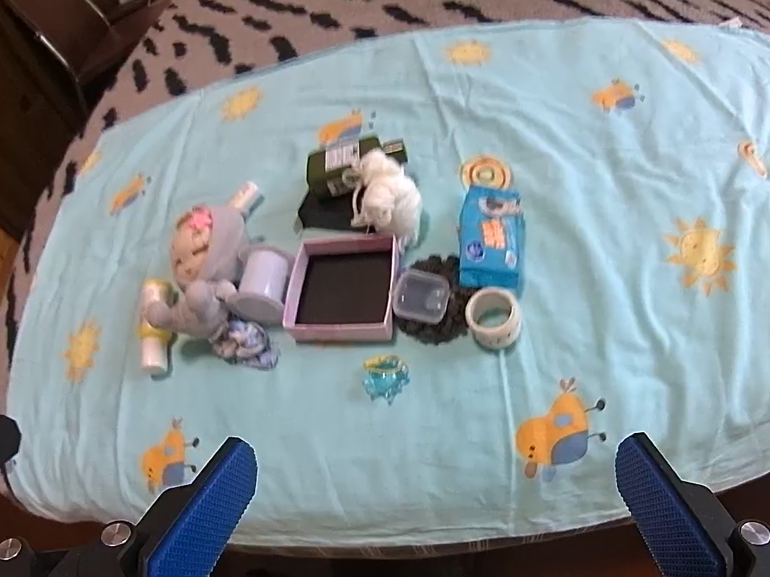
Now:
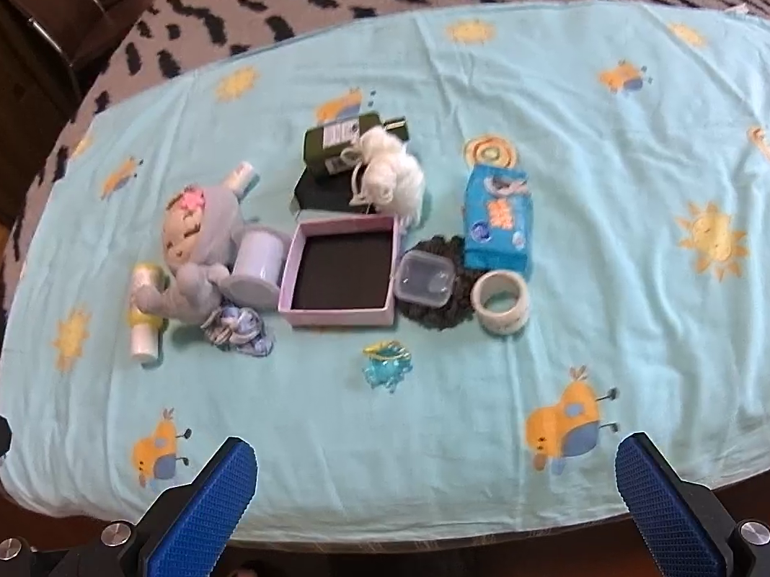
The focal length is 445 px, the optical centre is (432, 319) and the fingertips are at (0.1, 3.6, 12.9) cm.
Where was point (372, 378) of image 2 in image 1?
[371, 390]
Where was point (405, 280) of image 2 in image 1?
[403, 297]
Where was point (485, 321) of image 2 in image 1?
[478, 336]
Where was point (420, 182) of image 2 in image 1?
[417, 203]
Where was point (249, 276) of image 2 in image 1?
[255, 293]
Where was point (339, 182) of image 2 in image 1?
[341, 203]
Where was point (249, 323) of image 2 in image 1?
[255, 338]
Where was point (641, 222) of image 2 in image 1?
[630, 239]
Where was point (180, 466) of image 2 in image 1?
[188, 473]
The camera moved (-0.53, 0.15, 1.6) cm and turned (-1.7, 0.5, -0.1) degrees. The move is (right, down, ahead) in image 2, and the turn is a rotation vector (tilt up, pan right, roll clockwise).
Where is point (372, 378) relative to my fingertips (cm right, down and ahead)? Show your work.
In image 1: (371, 390)
Lens distortion: small
Without the rotation = (371, 390) rotated by (1.7, -0.5, 0.1) degrees = (367, 376)
Parallax in x = 367 − 372 = -5 px, too small to triangulate
Depth ≈ 28.1 cm
Right of the camera = (x − centre x) × depth ÷ focal length = (372 − 432) × 28.1 ÷ 445 = -3.8 cm
Down from the camera = (y − centre y) × depth ÷ focal length = (378 − 319) × 28.1 ÷ 445 = 3.7 cm
From the fingertips = (right, down, depth) − fingertips = (-3.8, 3.7, 28.1) − (0.1, 3.6, 12.9) = (-3.9, 0.1, 15.2) cm
Between the fingers? no
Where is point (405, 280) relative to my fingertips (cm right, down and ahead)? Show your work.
In image 1: (403, 297)
Lens distortion: small
Without the rotation = (403, 297) rotated by (1.7, -0.5, 0.1) degrees = (399, 284)
Parallax in x = 399 − 405 = -6 px, too small to triangulate
Depth ≈ 28.0 cm
Right of the camera = (x − centre x) × depth ÷ focal length = (405 − 432) × 28.0 ÷ 445 = -1.7 cm
Down from the camera = (y − centre y) × depth ÷ focal length = (280 − 319) × 28.0 ÷ 445 = -2.5 cm
From the fingertips = (right, down, depth) − fingertips = (-1.7, -2.5, 28.0) − (0.1, 3.6, 12.9) = (-1.8, -6.1, 15.1) cm
Between the fingers? no
